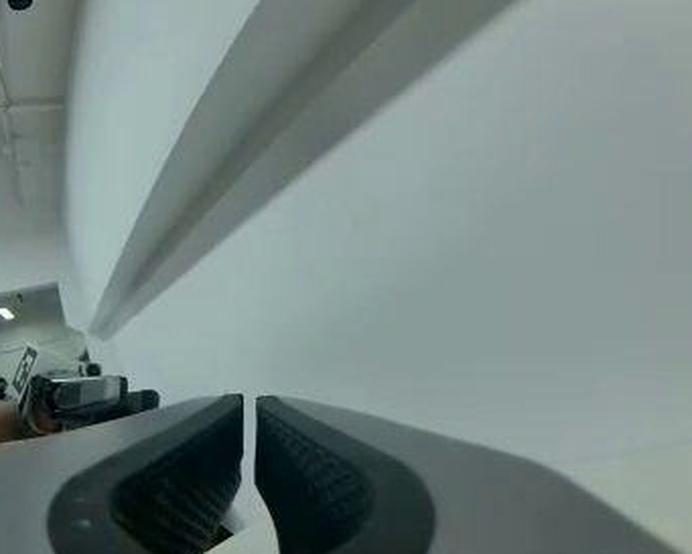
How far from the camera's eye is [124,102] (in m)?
0.58

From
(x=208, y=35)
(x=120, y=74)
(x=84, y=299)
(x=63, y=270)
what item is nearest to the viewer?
(x=208, y=35)

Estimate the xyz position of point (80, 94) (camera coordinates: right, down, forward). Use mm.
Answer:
(-1212, -898, 928)

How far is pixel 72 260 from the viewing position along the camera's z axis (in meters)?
2.12

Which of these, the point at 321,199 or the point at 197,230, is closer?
the point at 321,199

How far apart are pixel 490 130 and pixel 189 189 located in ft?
2.11

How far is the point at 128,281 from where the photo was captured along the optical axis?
1188mm

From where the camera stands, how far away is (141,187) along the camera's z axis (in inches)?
23.30

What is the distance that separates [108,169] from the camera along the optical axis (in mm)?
758

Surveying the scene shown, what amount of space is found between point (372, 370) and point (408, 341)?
0.303ft

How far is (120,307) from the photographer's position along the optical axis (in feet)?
5.11

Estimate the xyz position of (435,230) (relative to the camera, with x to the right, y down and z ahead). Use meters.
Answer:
(0.119, -0.060, 0.416)

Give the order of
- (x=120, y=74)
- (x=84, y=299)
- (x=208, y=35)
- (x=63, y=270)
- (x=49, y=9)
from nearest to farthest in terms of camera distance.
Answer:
(x=208, y=35)
(x=120, y=74)
(x=49, y=9)
(x=84, y=299)
(x=63, y=270)

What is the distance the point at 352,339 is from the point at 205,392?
716 millimetres

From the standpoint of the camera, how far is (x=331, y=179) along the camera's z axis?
488 mm

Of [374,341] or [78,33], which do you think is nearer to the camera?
[374,341]

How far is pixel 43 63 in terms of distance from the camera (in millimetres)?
982

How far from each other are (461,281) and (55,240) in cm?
351.0

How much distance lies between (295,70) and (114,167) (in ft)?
2.24

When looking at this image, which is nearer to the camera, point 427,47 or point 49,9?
point 427,47

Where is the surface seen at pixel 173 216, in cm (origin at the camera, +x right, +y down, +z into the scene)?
(-49.1, -17.7, 77.0)

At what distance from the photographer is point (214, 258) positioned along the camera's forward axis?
747 mm

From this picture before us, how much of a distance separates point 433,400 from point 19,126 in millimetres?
2823
